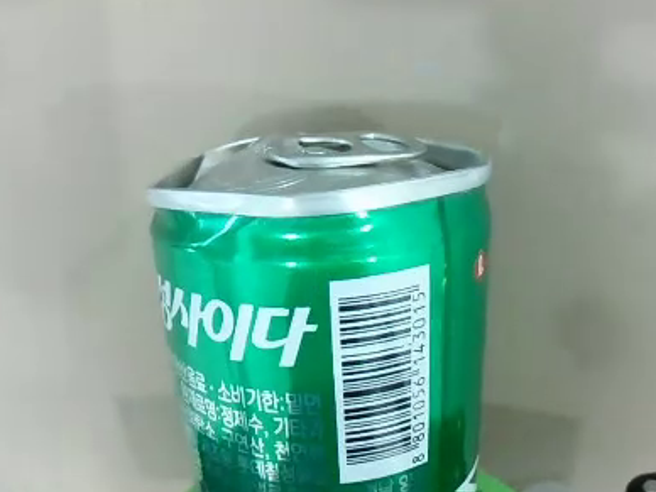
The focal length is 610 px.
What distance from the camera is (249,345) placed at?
3.11 inches

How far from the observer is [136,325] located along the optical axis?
143mm

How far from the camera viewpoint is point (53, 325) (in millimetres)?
148

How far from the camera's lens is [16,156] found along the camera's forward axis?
13.3 centimetres

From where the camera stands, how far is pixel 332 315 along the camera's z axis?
0.250ft

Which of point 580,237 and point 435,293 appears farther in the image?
point 580,237

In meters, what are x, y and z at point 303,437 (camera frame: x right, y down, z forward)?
(-0.004, 0.026, 0.080)

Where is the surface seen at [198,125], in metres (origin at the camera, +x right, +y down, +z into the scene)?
(-0.027, -0.025, 0.122)

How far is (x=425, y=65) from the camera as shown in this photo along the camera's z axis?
0.110 meters

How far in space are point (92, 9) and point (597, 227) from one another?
0.115 metres

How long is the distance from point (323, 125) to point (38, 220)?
75 mm

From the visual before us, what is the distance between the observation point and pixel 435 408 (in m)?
0.083

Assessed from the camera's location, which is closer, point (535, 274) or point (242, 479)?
point (242, 479)

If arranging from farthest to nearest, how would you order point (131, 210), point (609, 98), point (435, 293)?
point (131, 210) → point (609, 98) → point (435, 293)

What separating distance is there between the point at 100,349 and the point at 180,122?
0.210 feet

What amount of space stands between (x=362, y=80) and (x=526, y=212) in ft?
0.135

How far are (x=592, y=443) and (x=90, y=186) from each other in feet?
0.434

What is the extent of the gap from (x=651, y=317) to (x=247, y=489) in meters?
0.090

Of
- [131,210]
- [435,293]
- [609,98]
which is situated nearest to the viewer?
[435,293]

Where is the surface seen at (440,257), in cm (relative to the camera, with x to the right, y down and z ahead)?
(1.5, 0.2, 7.8)

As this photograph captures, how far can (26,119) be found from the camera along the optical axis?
12.9cm

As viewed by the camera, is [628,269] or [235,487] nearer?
[235,487]

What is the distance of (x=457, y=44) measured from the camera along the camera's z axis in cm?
10.7
